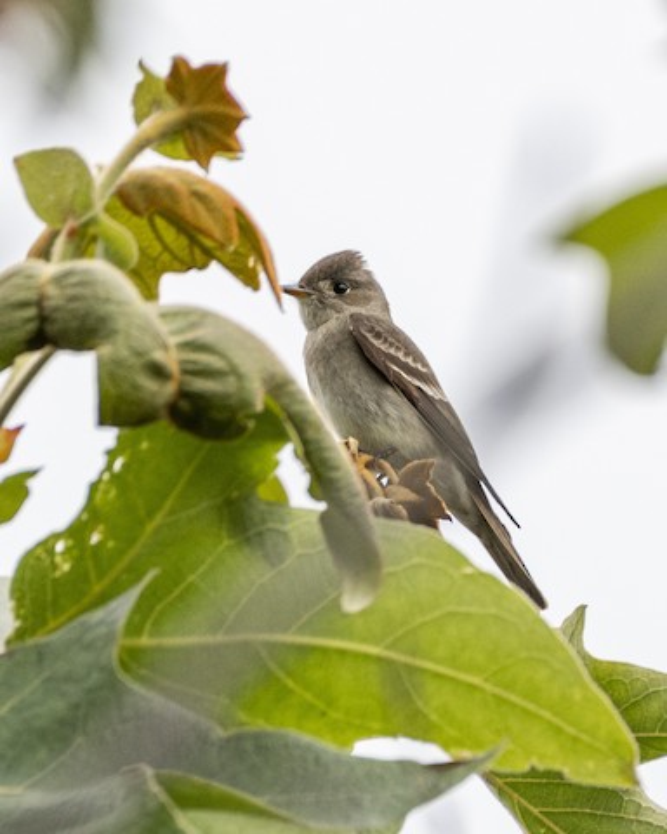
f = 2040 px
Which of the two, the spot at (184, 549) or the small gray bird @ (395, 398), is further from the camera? small gray bird @ (395, 398)
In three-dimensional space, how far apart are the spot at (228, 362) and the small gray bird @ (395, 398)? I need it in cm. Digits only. 46.5
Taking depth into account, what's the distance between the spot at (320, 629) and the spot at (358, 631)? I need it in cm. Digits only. 0.5
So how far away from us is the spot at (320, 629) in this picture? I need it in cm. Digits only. 24.2
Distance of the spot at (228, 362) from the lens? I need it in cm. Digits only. 22.8
